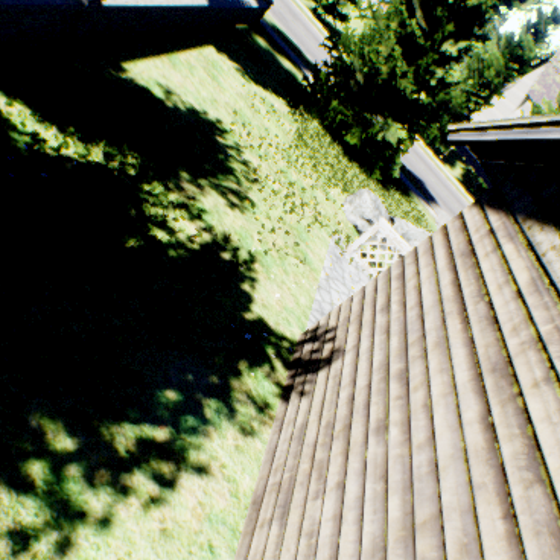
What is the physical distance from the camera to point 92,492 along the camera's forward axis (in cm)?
392

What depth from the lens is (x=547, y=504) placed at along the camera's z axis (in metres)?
2.53

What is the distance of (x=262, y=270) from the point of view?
8269 millimetres

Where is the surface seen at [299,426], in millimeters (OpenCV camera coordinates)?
(211, 1683, 5422)

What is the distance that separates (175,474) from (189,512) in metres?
0.38

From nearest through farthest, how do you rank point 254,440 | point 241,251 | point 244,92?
point 254,440 < point 241,251 < point 244,92

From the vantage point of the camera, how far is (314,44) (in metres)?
27.2

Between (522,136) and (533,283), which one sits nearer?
(533,283)

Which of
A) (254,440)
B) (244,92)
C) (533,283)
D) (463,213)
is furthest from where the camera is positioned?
(244,92)

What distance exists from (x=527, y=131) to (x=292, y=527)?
4.53 metres

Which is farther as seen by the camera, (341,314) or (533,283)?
(341,314)

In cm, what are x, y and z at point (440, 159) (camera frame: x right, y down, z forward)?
(1220, -907, 3811)

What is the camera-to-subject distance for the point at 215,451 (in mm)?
5109

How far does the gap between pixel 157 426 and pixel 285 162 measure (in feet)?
29.3

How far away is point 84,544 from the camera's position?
11.9 ft

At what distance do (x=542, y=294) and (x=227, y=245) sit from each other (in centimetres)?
498

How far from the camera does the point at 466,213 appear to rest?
20.4ft

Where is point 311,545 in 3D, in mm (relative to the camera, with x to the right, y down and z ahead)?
(246, 2132, 3732)

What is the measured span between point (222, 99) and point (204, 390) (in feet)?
27.8

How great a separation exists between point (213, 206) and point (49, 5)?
3.52 m

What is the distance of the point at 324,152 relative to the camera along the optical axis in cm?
1514

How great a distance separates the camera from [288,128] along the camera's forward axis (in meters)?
14.4

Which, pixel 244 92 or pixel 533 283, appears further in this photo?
pixel 244 92
